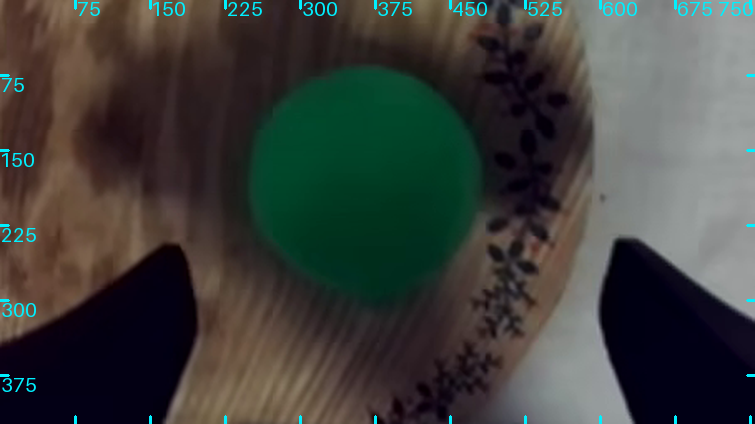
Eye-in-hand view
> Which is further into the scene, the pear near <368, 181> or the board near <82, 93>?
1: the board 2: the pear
1
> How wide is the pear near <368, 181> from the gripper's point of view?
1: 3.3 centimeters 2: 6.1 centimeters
2
